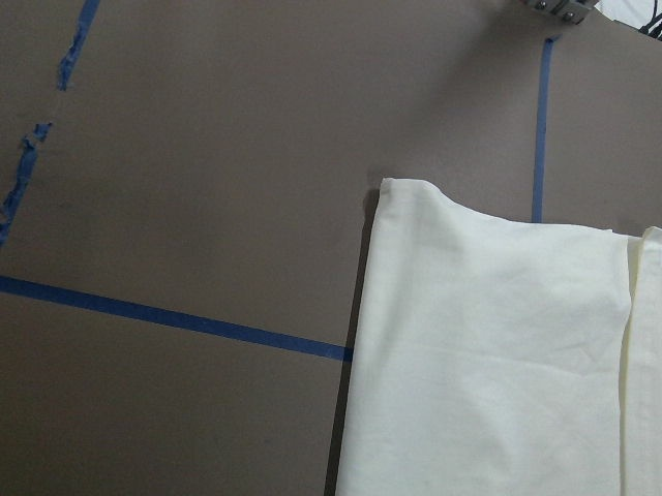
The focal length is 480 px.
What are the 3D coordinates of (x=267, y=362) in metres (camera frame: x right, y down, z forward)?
(-0.045, 0.078, 0.335)

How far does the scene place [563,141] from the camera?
455mm

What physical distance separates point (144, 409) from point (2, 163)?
19.1 centimetres

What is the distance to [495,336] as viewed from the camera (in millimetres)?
383

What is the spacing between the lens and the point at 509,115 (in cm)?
44.6

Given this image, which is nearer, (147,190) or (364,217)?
(147,190)

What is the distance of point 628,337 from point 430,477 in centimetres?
22.0

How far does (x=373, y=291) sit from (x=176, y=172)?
0.171m

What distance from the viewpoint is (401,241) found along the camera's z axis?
38.7cm

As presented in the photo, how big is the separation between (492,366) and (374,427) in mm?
107

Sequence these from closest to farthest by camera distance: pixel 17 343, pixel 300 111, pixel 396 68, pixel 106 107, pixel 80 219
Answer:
pixel 17 343, pixel 80 219, pixel 106 107, pixel 300 111, pixel 396 68

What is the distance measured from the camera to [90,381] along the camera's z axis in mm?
305

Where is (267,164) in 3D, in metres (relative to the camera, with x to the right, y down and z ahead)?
(-0.050, -0.067, 0.372)

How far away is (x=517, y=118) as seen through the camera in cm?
44.8

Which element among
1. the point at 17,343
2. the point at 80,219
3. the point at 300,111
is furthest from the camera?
the point at 300,111

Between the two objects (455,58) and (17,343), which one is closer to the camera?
(17,343)

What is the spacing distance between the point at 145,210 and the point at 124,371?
0.363 feet

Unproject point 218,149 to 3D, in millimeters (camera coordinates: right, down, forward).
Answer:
(-85, -77, 365)

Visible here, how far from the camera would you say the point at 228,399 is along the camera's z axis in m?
0.323

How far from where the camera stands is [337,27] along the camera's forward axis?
42.1cm

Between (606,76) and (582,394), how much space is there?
1.054ft

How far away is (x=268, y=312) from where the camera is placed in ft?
1.128

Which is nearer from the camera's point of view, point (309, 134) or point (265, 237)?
point (265, 237)
